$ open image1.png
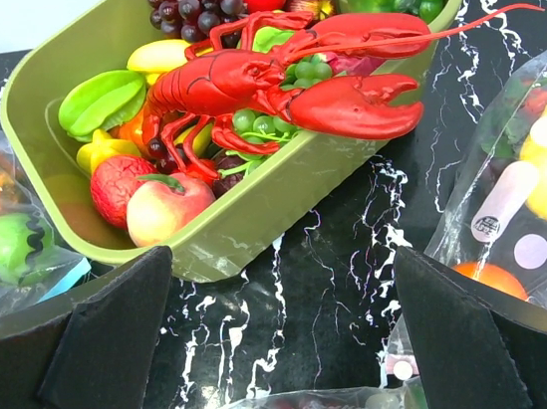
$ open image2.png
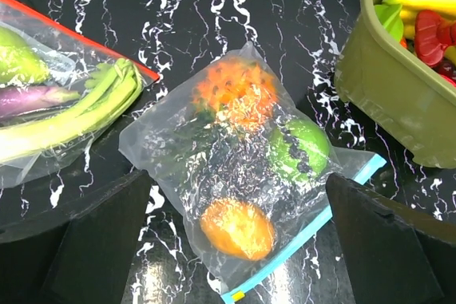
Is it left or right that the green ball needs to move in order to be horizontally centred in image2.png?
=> left
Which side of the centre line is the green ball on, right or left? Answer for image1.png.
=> left
